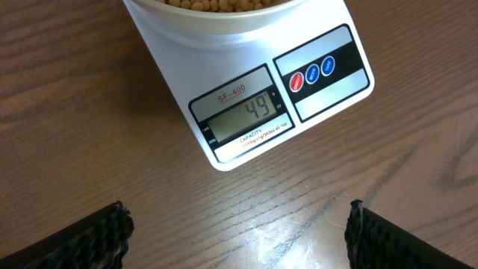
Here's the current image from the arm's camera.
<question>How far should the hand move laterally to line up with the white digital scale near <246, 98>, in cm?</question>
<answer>right: 0.6</answer>
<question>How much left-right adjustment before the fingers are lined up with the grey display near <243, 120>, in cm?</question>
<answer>right: 0.3</answer>
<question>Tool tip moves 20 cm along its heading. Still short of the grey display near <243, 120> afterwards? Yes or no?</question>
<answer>no</answer>
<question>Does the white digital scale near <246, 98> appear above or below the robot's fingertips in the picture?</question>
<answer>above</answer>
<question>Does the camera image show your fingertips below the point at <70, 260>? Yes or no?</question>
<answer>no</answer>
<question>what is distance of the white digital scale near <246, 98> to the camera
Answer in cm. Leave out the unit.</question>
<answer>18.6</answer>
